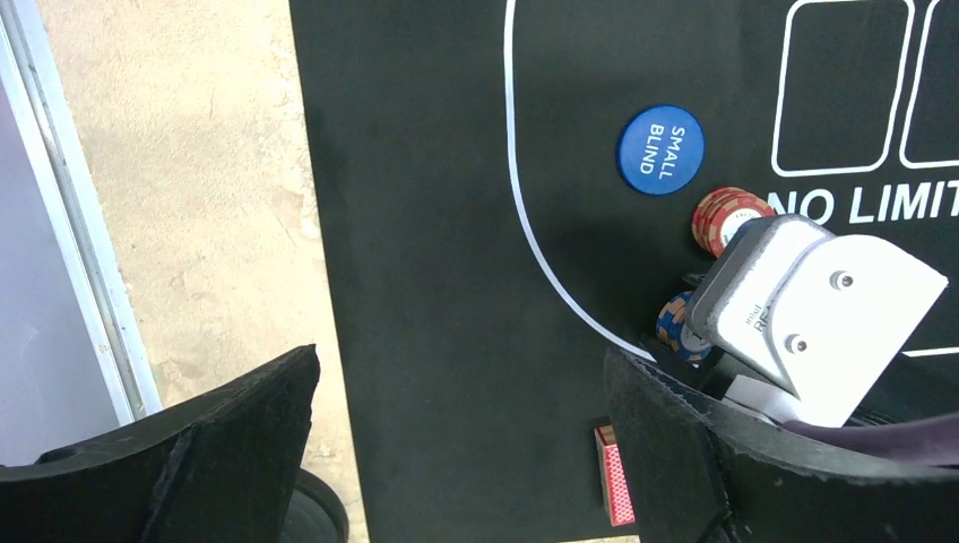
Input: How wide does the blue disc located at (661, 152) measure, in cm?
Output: Somewhere near 4.9 centimetres.
